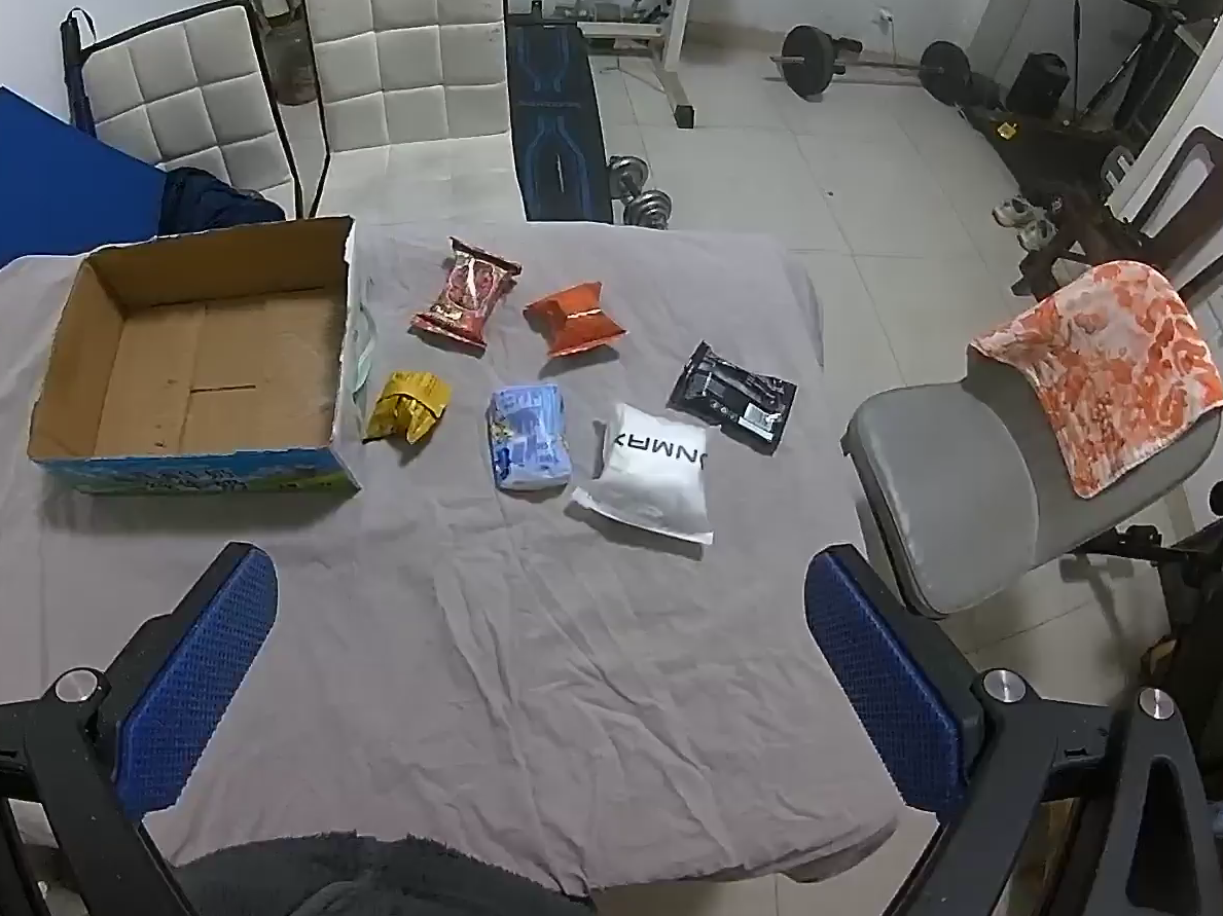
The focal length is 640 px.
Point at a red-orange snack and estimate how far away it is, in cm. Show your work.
Location: (576, 315)
Endpoints: (560, 291), (589, 349)
Apparent size = √((589 − 560)² + (349 − 291)²) = 65 px
Physical size ≈ 6.6 cm
Depth = focal length × physical size ÷ apparent size = 640 × 6.6 ÷ 65 = 65.0 cm
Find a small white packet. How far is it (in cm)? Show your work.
Location: (650, 482)
Endpoints: (639, 528), (671, 421)
Apparent size = √((671 − 639)² + (528 − 421)²) = 112 px
Physical size ≈ 9.9 cm
Depth = focal length × physical size ÷ apparent size = 640 × 9.9 ÷ 112 = 56.6 cm
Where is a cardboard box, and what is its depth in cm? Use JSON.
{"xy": [199, 361], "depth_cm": 62.6}
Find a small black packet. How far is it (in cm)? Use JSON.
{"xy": [748, 403], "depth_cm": 61.2}
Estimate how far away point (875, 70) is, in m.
2.342
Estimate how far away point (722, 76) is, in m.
2.176
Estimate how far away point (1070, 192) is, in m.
1.822
